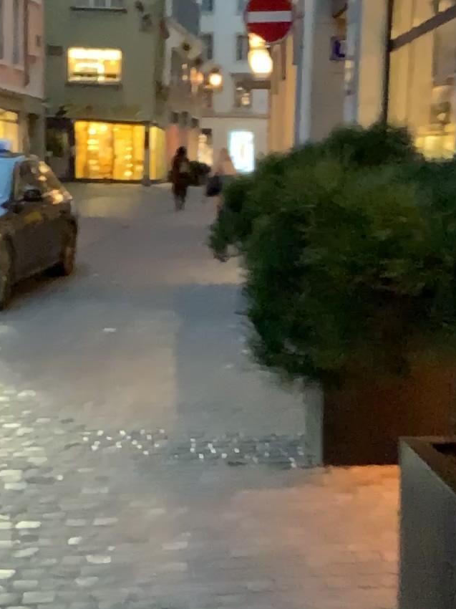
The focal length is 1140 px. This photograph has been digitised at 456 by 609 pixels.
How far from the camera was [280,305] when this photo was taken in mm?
2664

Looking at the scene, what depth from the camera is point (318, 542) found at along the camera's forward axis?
3.92 metres

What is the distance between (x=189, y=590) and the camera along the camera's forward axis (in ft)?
11.4

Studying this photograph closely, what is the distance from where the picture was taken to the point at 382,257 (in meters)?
2.29

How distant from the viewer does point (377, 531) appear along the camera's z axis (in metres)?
4.04

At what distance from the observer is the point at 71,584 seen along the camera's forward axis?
3.52 meters

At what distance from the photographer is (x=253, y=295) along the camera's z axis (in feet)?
9.03

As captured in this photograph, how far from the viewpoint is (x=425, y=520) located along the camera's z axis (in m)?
2.66
